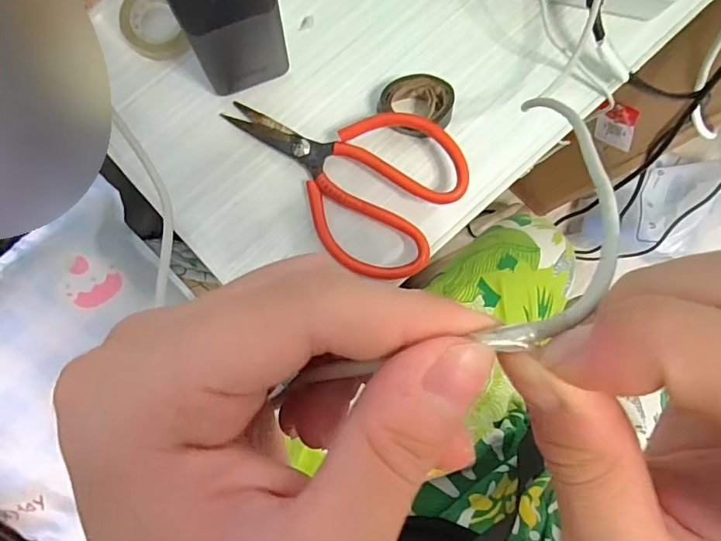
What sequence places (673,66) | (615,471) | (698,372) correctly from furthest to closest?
1. (673,66)
2. (615,471)
3. (698,372)

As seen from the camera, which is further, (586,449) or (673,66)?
(673,66)

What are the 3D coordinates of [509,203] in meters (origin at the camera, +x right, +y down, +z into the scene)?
(0.300, -0.135, 0.984)

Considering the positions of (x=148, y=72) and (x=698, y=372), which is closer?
(x=698, y=372)

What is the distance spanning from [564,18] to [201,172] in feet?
0.935

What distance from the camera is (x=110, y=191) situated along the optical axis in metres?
0.355

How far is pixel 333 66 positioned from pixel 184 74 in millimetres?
103

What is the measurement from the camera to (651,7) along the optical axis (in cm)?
35.3

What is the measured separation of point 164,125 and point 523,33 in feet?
0.860

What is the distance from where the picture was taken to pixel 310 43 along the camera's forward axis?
0.347 metres

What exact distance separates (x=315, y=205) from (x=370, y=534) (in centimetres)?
25.6

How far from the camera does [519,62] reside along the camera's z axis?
351mm

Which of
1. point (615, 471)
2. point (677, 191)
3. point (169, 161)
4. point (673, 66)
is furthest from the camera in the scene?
point (677, 191)

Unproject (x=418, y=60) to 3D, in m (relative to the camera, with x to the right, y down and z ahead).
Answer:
(0.041, -0.149, 0.347)

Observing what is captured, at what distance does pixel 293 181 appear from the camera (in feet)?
1.093

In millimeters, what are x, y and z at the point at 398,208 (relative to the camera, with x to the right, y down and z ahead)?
(26, -43, 334)

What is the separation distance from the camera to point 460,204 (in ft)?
1.102

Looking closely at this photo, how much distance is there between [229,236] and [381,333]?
9.73 inches

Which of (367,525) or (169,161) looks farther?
(169,161)

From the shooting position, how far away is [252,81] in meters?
0.335

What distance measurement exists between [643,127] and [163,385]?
692mm

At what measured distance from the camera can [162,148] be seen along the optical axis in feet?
1.078

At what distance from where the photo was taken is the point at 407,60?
1.138 ft
